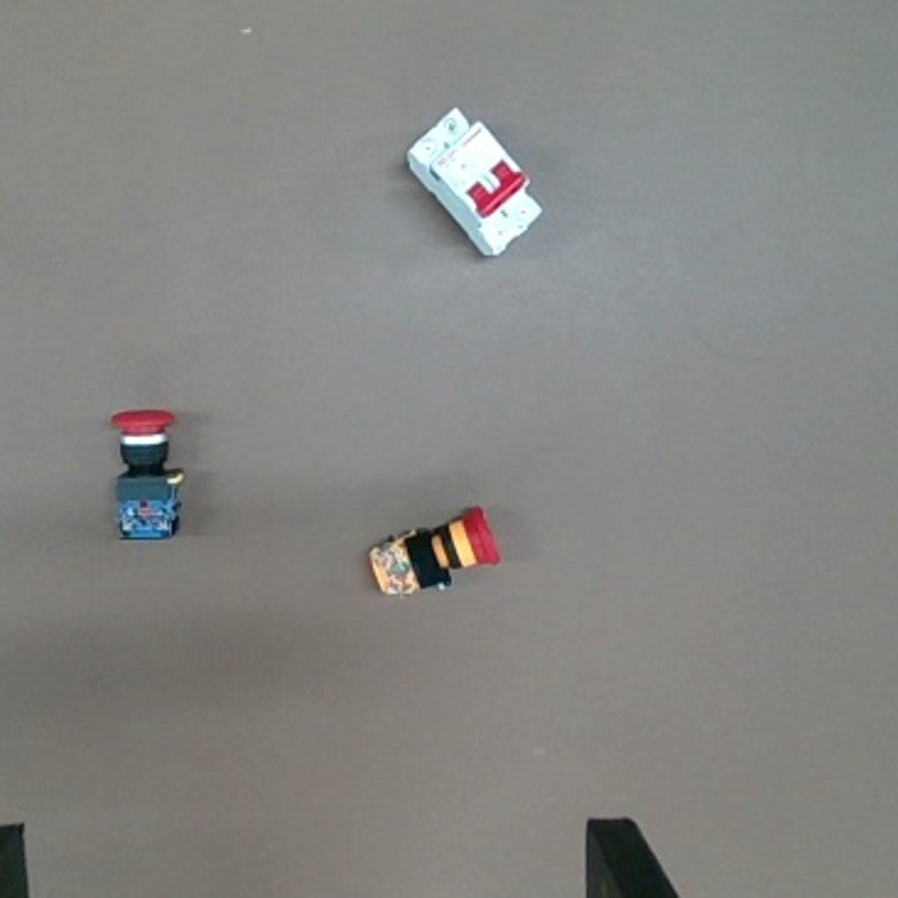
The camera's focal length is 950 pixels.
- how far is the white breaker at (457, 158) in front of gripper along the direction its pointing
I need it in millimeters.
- 382mm or so.
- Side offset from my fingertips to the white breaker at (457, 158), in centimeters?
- Close to 6cm to the right.
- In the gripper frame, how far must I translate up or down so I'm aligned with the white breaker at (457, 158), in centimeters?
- Shift 20cm up.
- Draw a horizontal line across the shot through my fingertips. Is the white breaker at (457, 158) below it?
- No.
